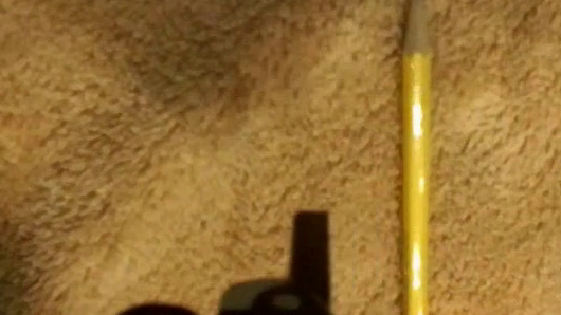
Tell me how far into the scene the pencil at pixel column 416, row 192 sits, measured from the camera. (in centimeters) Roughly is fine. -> 22
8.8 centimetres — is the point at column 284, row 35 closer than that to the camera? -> no
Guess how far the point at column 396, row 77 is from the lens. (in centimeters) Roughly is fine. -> 21
